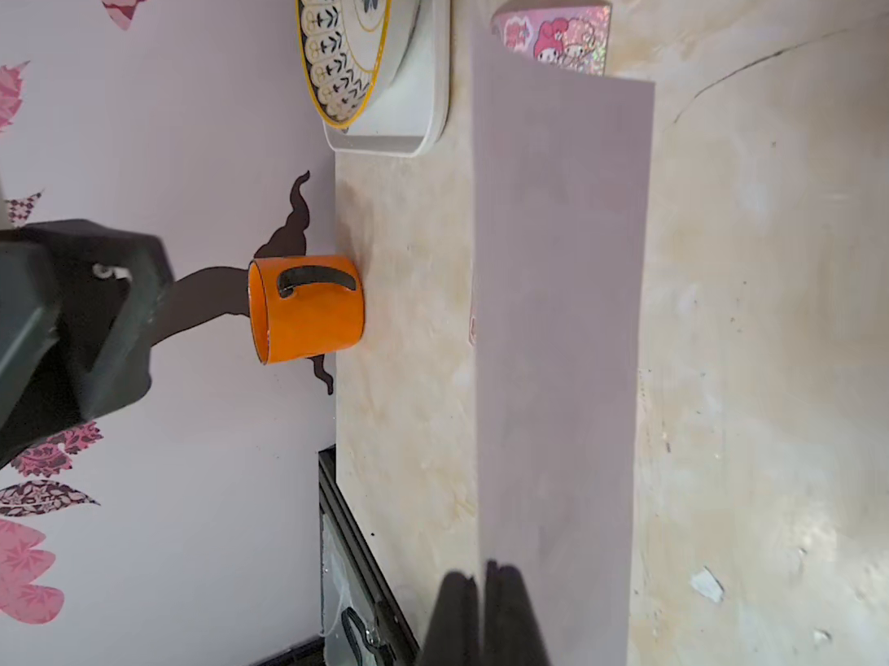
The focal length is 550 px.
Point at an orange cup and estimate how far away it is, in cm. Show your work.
Position in the image: (303, 292)
Edges: (302, 256), (311, 355)
Apparent size = √((311 − 302)² + (355 − 256)²) = 99 px
True size ≈ 8.2 cm
Distance = focal length × true size ÷ apparent size = 550 × 8.2 ÷ 99 = 45.6 cm
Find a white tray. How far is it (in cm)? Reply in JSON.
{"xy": [400, 126], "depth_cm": 38.5}
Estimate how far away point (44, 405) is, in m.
0.182
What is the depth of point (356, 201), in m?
0.485
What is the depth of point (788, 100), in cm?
15.9
